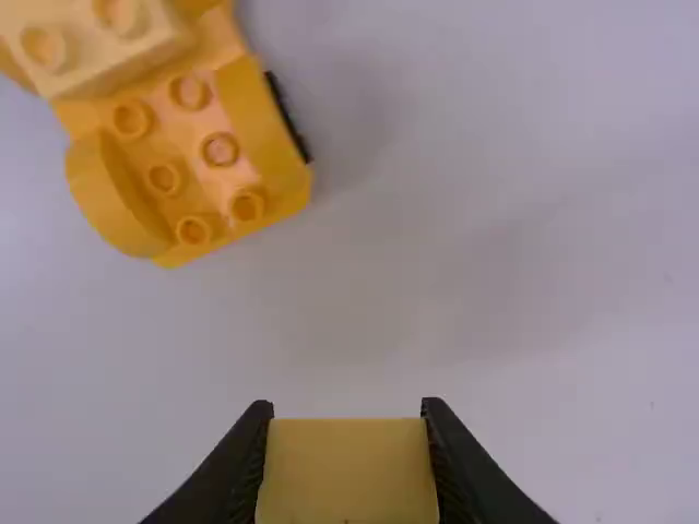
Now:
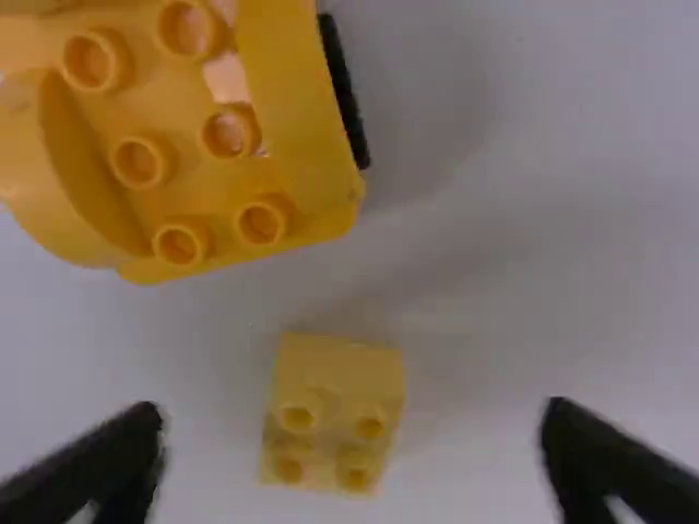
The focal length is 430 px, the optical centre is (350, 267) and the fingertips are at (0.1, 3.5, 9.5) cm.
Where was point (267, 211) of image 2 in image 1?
[249, 199]
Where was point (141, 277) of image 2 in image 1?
[170, 260]
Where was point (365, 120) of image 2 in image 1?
[306, 133]
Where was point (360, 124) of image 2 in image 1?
[304, 135]
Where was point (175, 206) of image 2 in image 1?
[188, 204]
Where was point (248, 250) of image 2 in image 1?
[240, 227]
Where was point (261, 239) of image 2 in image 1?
[248, 218]
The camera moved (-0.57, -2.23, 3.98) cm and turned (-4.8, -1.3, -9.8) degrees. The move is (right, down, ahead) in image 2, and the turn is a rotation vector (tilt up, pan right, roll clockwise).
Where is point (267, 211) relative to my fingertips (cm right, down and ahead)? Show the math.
Match in image 1: (249, 199)
Lens distortion: small
Without the rotation = (249, 199) rotated by (4.8, 1.3, 9.8) degrees = (274, 146)
Shift in y = 146 - 211 = -65 px
Pixels from centre = 146 - 267 = -121 px
Depth = (focal length * move down - pixels from centre * move ahead) / shift = (430 * (-2.23) - (-121) * 3.98) / (-65) = (-958.9 - (-481.58)) / (-65) = -477.32 / (-65) = 7.3 cm
Right of the camera = (x - centre x) * depth / focal length = (267 - 350) * 7.3 / 430 = -1.4 cm
Down from the camera = (y - centre y) * depth / focal length = (211 - 267) * 7.3 / 430 = -1.0 cm
Offset = (right, down, depth) - fingertips = (-1.4, -1.0, 7.3) - (0.1, 3.5, 9.5) = (-1.5, -4.5, -2.2) cm
Between the fingers? no
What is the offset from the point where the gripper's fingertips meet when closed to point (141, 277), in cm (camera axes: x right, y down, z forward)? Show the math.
Match in image 1: (170, 260)
Lens distortion: small
Without the rotation = (170, 260) rotated by (4.8, 1.3, 9.8) degrees = (187, 194)
Shift in y = 194 - 277 = -83 px
Pixels from centre = 194 - 267 = -73 px
Depth = (focal length * move down - pixels from centre * move ahead) / shift = (430 * (-2.23) - (-73) * 3.98) / (-83) = (-958.9 - (-290.54)) / (-83) = -668.36 / (-83) = 8.1 cm
Right of the camera = (x - centre x) * depth / focal length = (141 - 350) * 8.1 / 430 = -3.9 cm
Down from the camera = (y - centre y) * depth / focal length = (277 - 267) * 8.1 / 430 = 0.2 cm
Offset = (right, down, depth) - fingertips = (-3.9, 0.2, 8.1) - (0.1, 3.5, 9.5) = (-4.0, -3.3, -1.4) cm
Between the fingers? no
